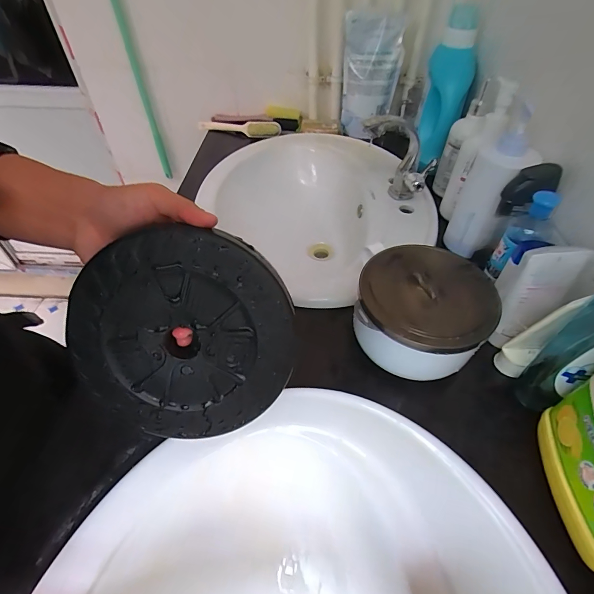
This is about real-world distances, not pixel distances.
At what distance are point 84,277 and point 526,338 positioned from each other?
0.434 metres

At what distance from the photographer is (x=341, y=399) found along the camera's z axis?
399 millimetres

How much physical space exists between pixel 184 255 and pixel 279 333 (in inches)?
3.77

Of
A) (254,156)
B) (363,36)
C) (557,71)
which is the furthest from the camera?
(254,156)

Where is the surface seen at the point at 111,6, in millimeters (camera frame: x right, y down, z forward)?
(-428, -671, 825)

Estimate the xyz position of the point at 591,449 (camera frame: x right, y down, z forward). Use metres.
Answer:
(0.245, 0.127, 0.289)

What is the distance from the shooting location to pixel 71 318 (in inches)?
11.09

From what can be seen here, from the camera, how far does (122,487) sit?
13.67 inches

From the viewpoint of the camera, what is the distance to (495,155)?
46.2cm

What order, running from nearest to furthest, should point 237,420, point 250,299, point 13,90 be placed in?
point 250,299 → point 237,420 → point 13,90

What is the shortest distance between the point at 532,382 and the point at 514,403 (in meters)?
0.033

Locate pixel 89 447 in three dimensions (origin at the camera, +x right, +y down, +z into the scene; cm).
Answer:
(-21.8, 15.9, 36.8)

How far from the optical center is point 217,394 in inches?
11.83

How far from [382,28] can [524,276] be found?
1.926 feet

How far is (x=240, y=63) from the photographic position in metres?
0.963

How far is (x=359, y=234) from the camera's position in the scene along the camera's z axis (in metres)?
0.738

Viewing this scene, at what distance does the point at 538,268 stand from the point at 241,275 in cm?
31.4

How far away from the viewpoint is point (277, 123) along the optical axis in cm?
88.6

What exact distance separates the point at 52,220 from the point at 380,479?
15.00 inches

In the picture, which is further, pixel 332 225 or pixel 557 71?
pixel 332 225

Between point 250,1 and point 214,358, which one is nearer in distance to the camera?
point 214,358

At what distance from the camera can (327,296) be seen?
504 mm
